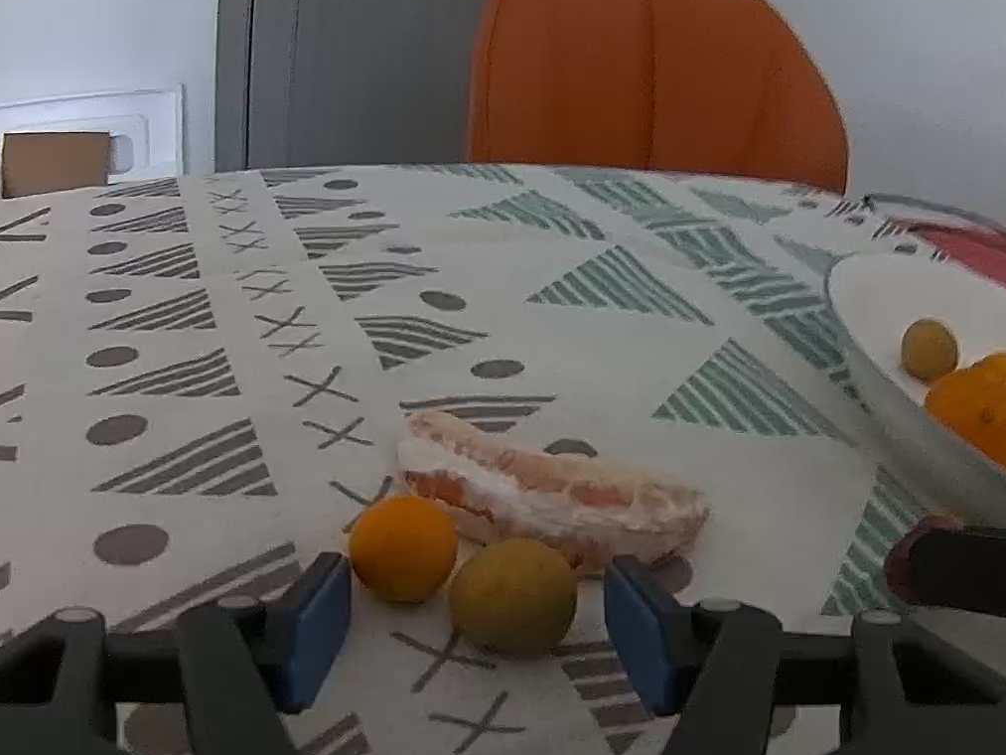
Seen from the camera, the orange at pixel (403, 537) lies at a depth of 16 cm.
